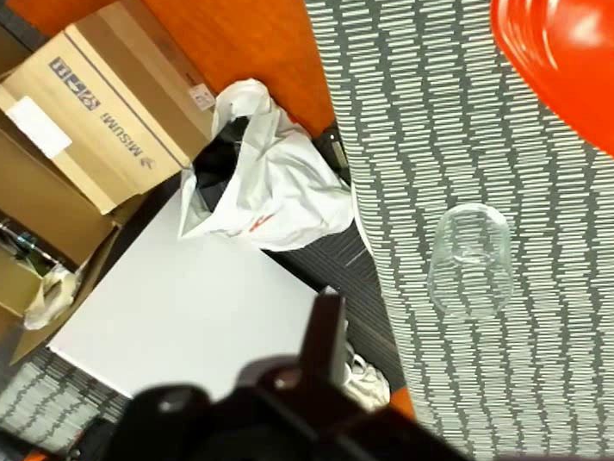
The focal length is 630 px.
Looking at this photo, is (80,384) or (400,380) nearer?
(80,384)

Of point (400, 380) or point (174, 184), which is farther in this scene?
point (400, 380)

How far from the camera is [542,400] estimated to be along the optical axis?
0.743m

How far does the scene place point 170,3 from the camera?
1.189m

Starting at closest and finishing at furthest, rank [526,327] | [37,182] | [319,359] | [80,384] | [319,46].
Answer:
[319,359], [319,46], [526,327], [80,384], [37,182]

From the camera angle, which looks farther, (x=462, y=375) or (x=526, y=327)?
(x=462, y=375)

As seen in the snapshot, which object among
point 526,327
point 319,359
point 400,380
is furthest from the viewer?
point 400,380

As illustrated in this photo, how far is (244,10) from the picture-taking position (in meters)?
1.160

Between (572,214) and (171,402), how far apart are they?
57.2cm

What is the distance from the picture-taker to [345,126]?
60.9 centimetres

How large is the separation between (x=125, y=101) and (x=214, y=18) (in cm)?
23.1

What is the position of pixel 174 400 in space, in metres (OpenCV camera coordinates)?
(-0.022, 0.028, 0.109)

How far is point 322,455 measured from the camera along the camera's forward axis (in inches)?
3.74

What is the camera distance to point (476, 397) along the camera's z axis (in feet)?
2.517

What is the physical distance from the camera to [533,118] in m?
0.559

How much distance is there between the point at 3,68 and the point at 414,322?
953 mm

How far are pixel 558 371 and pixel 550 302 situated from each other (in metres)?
0.103

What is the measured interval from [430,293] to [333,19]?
314mm

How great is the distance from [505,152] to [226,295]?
77.7 cm

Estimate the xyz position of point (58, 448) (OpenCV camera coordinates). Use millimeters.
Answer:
(-389, 347, 1061)

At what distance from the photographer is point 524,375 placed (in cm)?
72.8

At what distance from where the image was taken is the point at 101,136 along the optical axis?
3.757 feet

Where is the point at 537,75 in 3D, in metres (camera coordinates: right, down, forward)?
(0.200, -0.135, 0.530)
